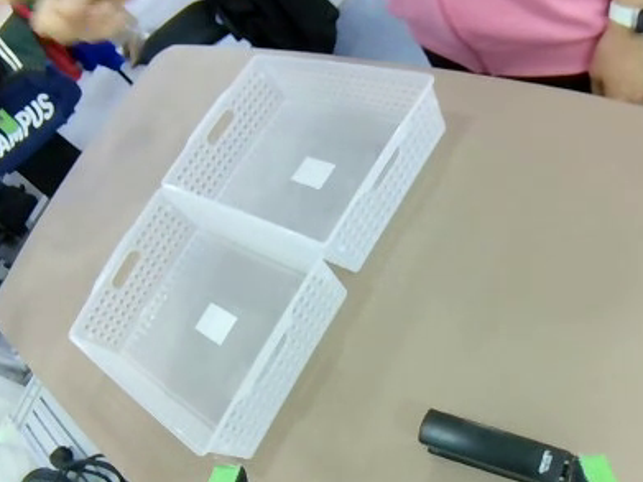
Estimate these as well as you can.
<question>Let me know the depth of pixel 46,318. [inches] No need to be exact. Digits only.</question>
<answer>34</answer>
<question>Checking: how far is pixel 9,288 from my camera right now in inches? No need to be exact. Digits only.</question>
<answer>38</answer>
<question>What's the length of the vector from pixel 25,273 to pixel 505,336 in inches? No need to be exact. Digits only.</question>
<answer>33</answer>
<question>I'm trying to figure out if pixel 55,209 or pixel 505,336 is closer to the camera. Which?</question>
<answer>pixel 505,336</answer>
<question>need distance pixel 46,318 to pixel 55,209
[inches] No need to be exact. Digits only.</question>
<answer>9</answer>
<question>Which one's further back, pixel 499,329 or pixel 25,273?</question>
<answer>pixel 25,273</answer>
